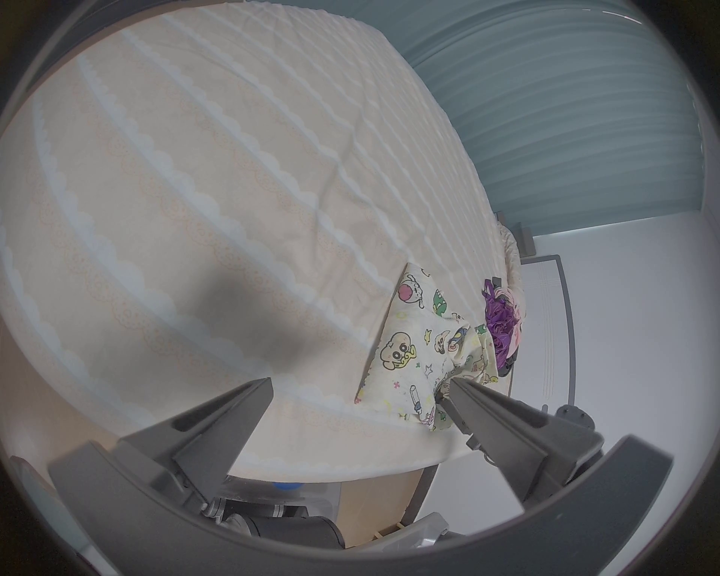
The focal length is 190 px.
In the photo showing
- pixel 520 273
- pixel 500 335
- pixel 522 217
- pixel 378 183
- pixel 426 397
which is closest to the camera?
pixel 426 397

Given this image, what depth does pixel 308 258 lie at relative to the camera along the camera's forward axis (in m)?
0.179

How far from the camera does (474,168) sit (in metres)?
0.940

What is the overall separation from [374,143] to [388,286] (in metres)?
0.239

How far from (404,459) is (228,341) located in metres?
0.318

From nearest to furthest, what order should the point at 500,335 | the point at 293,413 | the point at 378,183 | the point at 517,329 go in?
the point at 293,413 < the point at 378,183 < the point at 500,335 < the point at 517,329

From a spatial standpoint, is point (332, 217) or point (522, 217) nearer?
point (332, 217)

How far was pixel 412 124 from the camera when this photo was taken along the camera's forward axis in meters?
0.412

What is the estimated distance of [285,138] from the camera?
0.170 m

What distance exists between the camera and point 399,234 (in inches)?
11.31

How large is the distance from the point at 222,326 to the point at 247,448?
4.05 inches

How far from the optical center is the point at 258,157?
15.0 cm

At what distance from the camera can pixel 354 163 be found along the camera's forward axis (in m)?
0.238

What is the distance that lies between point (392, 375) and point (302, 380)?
93 mm

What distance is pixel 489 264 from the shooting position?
761 millimetres

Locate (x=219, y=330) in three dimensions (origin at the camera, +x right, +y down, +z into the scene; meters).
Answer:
(-0.101, 0.030, 0.120)

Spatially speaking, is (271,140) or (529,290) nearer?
(271,140)

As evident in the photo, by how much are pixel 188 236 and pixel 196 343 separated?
77mm

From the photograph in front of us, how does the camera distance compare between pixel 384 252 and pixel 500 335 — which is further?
pixel 500 335

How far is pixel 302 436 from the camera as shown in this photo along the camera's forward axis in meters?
0.149

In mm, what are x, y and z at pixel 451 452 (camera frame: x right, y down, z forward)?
(235, 419, 375)

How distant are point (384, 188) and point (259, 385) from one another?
29.4cm

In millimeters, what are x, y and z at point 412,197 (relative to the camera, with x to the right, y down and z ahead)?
(99, -168, 335)
